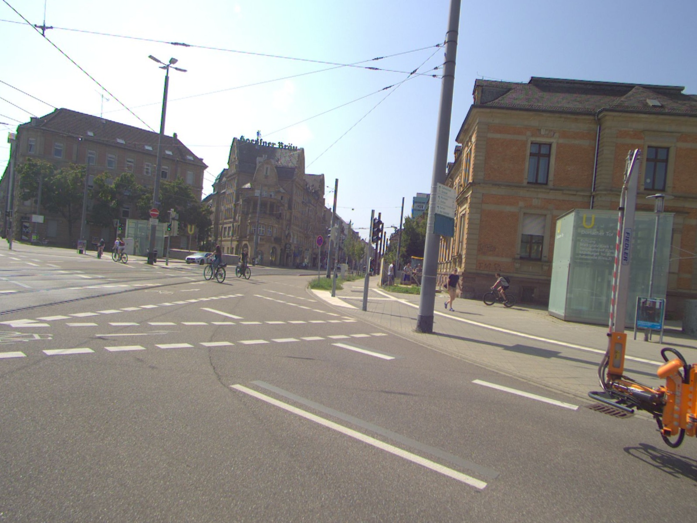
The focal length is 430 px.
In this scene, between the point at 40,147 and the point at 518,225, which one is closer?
the point at 518,225

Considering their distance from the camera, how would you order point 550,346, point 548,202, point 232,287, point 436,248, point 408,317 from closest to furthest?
point 550,346 < point 436,248 < point 408,317 < point 232,287 < point 548,202

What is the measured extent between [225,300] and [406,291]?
13.9 meters

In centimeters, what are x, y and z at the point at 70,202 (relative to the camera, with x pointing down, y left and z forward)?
(-714, 3523, 5632)

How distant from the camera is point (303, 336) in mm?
8883

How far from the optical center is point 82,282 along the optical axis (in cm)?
1412

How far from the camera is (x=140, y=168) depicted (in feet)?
230

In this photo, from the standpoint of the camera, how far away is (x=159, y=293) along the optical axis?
13.0 meters

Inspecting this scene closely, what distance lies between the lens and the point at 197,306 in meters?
11.5

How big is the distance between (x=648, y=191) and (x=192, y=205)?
3052 inches

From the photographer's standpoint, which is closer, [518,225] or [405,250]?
[518,225]

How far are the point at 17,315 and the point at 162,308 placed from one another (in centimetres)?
303

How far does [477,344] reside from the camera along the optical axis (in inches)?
389

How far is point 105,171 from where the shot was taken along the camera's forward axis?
67109 millimetres

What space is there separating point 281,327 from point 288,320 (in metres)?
1.41

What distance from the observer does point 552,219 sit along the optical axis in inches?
970

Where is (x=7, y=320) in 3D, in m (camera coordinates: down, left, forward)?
(0.91, 5.38, 6.98)

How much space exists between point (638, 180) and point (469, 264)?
21.2 meters

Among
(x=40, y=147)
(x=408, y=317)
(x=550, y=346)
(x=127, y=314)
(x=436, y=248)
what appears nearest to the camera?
(x=127, y=314)

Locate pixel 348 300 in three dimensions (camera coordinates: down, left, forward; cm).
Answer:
(163, -1, 1868)

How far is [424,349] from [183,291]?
9.29 m

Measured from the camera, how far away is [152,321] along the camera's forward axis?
332 inches
